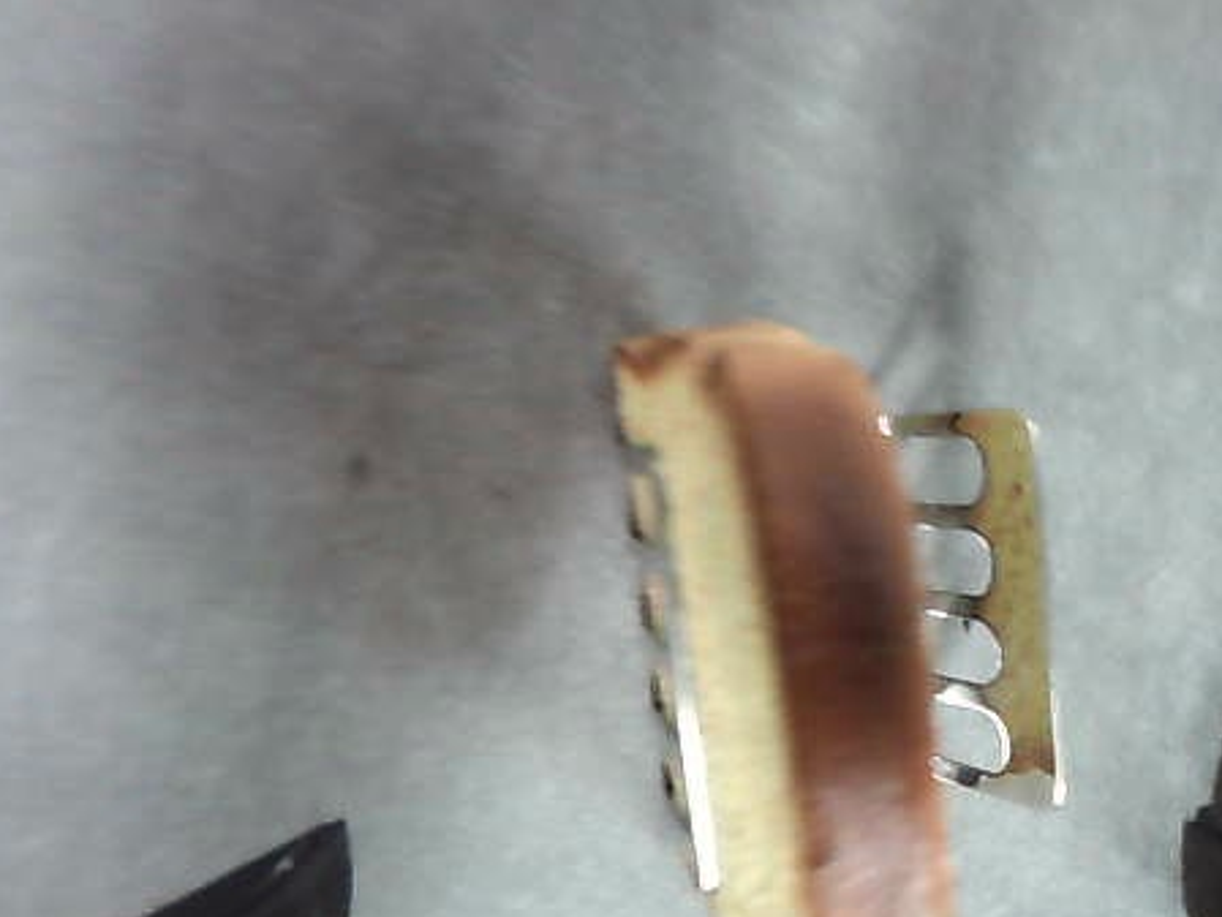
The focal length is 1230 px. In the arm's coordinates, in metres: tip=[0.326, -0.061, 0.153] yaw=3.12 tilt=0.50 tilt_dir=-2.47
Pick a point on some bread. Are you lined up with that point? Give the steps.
Bread: at (790, 548)
Where the gripper would land: (511, 706)
Gap right in the picture: about 0.004 m
Gap up in the picture: about 0.033 m
Picture right, in the arm's axes = (cos(yaw), sin(yaw)) = (cos(3.12), sin(3.12)) = (-1.000, 0.022)
Picture up, in the arm's axes = (-sin(yaw), cos(yaw)) = (-0.022, -1.000)
Move = gap right * picture right + gap up * picture up = 0.004 * (-1.000, 0.022) + 0.033 * (-0.022, -1.000) = (-0.005, -0.033) m
Goal = tip + move = (0.326, -0.061) + (-0.005, -0.033) = (0.321, -0.094) m
Length of the move = sqrt((-0.005)^2 + (-0.033)^2) = 0.033 m
Lined up (within 0.02 m)? 0.033 >= 0.02, so no
